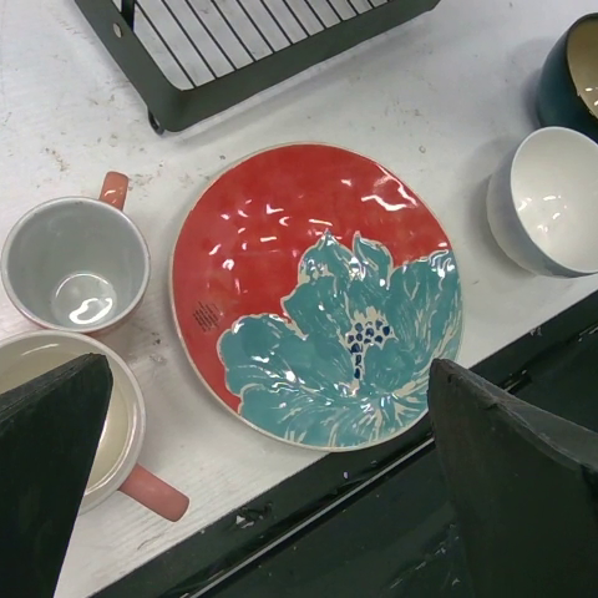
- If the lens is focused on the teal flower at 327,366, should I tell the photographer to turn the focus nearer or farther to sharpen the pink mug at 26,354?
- nearer
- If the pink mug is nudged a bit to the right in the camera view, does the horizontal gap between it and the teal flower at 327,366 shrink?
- yes
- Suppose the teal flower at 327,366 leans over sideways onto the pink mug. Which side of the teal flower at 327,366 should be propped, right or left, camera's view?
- left
